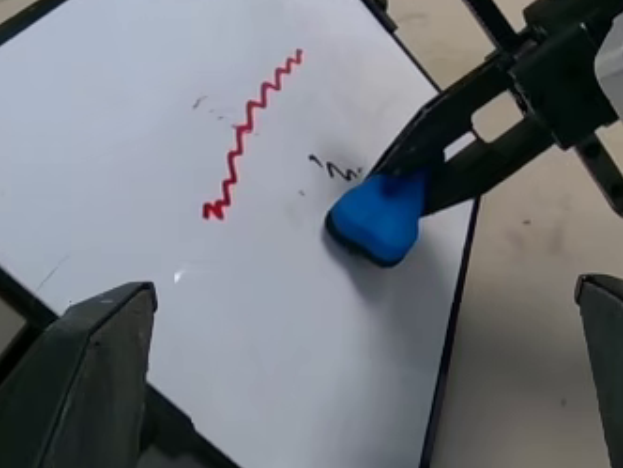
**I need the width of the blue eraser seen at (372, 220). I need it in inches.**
0.7 inches

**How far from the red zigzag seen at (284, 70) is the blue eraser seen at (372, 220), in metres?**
0.045 metres

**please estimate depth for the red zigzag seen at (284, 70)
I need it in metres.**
0.176 metres

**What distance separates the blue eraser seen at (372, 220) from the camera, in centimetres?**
16.0 centimetres

